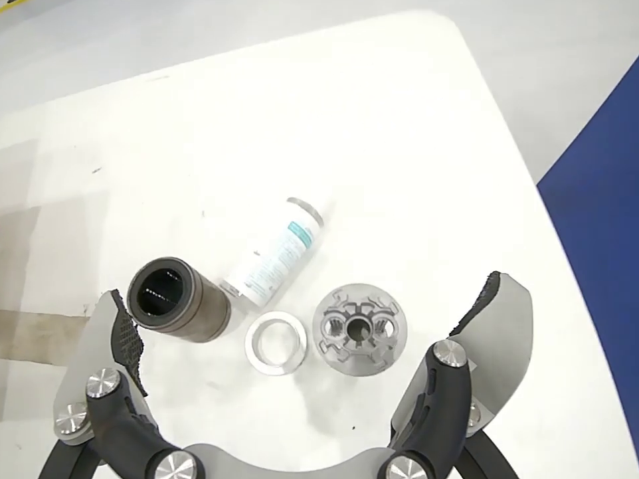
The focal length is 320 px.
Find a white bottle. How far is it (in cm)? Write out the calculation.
Location: (272, 256)
Opposite edges: (241, 297), (312, 206)
Size in the image = √((312 - 241)² + (297 - 206)²) = 115 px
Physical size ≈ 9.1 cm
Distance = focal length × physical size / size in the image = 320 × 9.1 / 115 = 25.3 cm
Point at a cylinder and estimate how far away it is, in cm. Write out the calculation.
Location: (190, 303)
Opposite edges: (170, 334), (190, 265)
Size in the image = √((190 - 170)² + (334 - 265)²) = 72 px
Physical size ≈ 4.8 cm
Distance = focal length × physical size / size in the image = 320 × 4.8 / 72 = 21.3 cm
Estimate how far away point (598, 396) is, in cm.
20.7
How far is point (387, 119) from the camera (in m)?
0.319
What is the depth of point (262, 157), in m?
0.332
